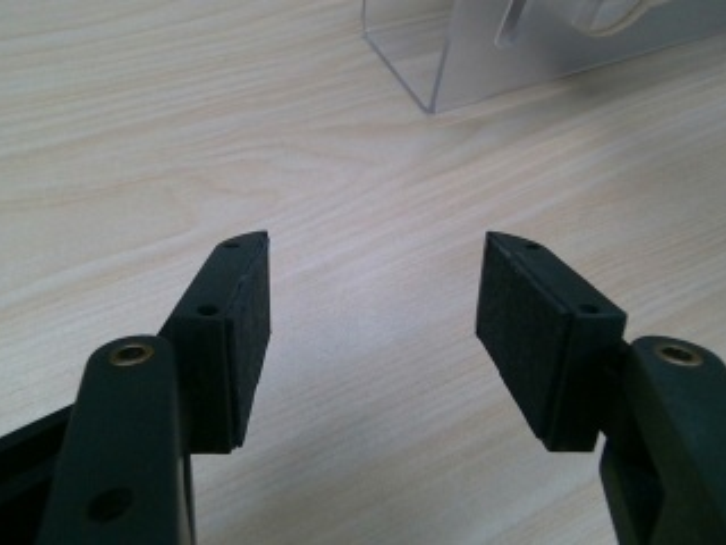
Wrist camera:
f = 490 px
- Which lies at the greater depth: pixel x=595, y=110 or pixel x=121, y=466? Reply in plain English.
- Pixel x=595, y=110, it's more distant.
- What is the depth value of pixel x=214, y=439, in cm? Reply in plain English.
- Around 8.0 centimeters.
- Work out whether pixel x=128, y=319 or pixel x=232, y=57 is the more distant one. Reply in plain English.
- That would be pixel x=232, y=57.
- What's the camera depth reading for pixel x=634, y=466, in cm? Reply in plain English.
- Looks like 7.1 centimeters.
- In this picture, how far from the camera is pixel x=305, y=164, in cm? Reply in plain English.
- Roughly 19.1 centimeters.
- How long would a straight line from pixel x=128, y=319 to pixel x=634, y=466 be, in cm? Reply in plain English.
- The distance is about 13.7 centimeters.
